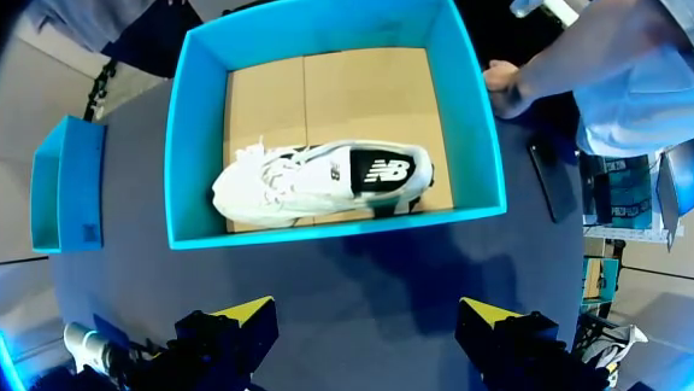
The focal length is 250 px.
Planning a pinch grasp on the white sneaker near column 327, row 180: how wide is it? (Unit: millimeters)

80

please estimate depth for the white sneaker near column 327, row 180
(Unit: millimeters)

258

